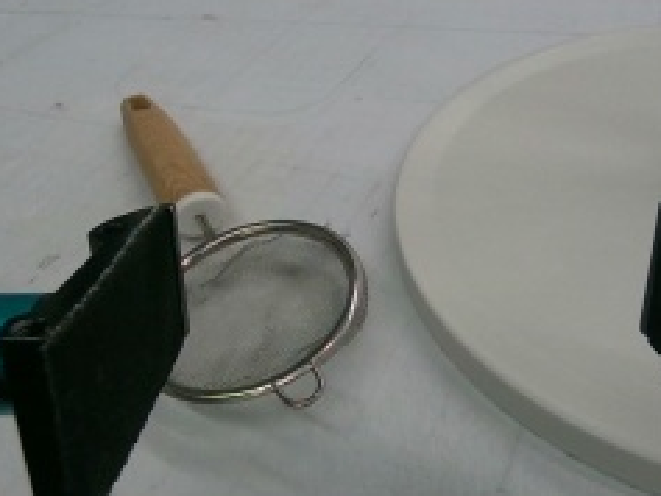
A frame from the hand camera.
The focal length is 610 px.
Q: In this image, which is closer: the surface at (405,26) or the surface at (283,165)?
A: The surface at (283,165)
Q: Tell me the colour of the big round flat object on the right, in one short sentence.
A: It is off-white.
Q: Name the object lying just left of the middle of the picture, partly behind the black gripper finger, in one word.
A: Strainer
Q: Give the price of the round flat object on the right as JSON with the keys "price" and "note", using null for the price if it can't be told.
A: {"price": null, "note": "The price can't be told from the photo."}
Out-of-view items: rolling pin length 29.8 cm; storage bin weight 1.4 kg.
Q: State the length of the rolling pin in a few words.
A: 29.8 cm long
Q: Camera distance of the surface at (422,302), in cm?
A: 17.3 cm
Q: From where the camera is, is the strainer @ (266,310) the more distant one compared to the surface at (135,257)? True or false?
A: True
